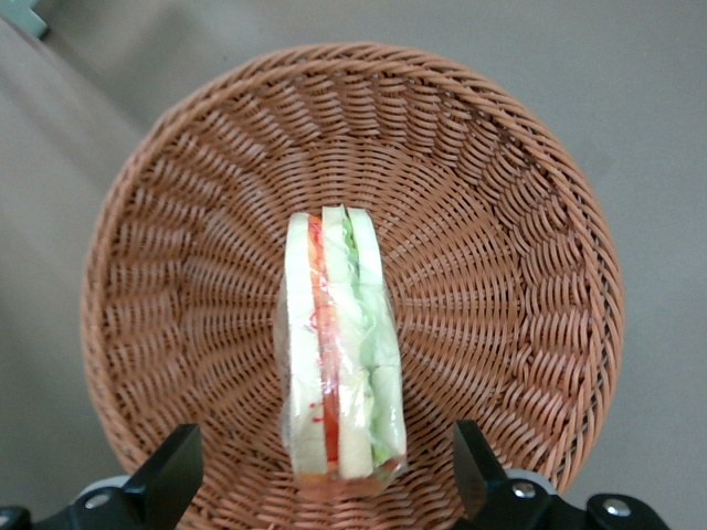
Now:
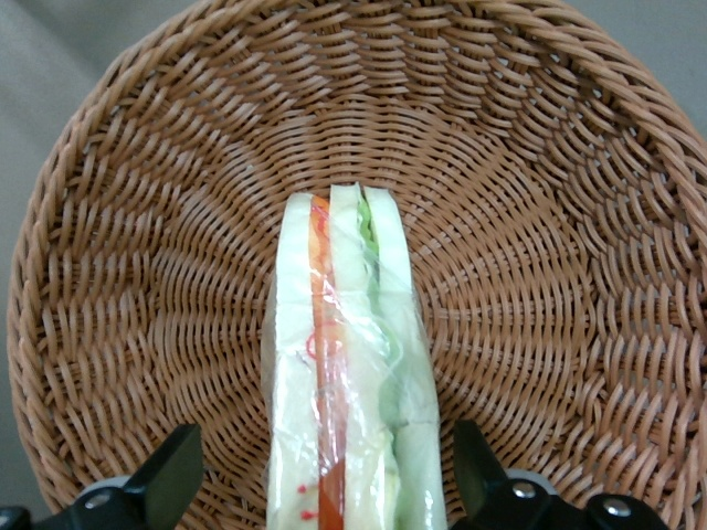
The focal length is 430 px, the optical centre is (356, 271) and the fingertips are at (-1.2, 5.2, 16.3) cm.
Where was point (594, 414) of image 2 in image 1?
[524, 374]
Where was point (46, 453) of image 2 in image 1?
[113, 411]
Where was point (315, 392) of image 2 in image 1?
[318, 348]
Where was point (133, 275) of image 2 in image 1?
[169, 278]
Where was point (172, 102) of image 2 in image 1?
[201, 146]
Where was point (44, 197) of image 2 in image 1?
[108, 220]
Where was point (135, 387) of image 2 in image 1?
[172, 365]
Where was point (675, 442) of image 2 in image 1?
[572, 387]
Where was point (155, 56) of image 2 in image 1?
[191, 116]
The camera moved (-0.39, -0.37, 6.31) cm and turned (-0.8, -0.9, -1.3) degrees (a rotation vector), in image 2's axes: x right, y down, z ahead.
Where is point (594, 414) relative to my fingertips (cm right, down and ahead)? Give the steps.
Same point in image 1: (524, 374)
Lens distortion: small
With the camera's turn undone = (524, 374) rotated by (0.8, 0.9, 1.3) degrees = (529, 372)
Shift in x = 529 - 594 = -65 px
Pixels from centre = 529 - 356 = 173 px
Depth = (focal length × move right - pixels from centre × move ahead) / shift = (430 × (-0.39) - 173 × 6.31) / (-65) = (-167.7 - 1091.63) / (-65) = -1259.33 / (-65) = 19.4 cm
Right of the camera = (x - centre x) × depth / focal length = (594 - 356) × 19.4 / 430 = 10.7 cm
Down from the camera = (y - centre y) × depth / focal length = (414 - 271) × 19.4 / 430 = 6.5 cm
Offset = (right, down, depth) - fingertips = (10.7, 6.5, 19.4) - (-1.2, 5.2, 16.3) = (11.9, 1.3, 3.1) cm
If I closed now, would that point be between the fingertips? no
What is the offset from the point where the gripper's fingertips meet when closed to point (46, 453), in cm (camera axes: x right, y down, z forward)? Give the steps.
Same point in image 1: (113, 411)
Lens distortion: small
With the camera's turn undone = (113, 411) rotated by (0.8, 0.9, 1.3) degrees = (120, 398)
Shift in x = 120 - 46 = 74 px
Pixels from centre = 120 - 356 = -236 px
Depth = (focal length × move right - pixels from centre × move ahead) / shift = (430 × (-0.39) - (-236) × 6.31) / 74 = (-167.7 - (-1489.16)) / 74 = 1321.46 / 74 = 17.9 cm
Right of the camera = (x - centre x) × depth / focal length = (46 - 356) × 17.9 / 430 = -12.9 cm
Down from the camera = (y - centre y) × depth / focal length = (453 - 271) × 17.9 / 430 = 7.6 cm
Offset = (right, down, depth) - fingertips = (-12.9, 7.6, 17.9) - (-1.2, 5.2, 16.3) = (-11.7, 2.4, 1.6) cm
If I closed now, would that point be between the fingertips? no
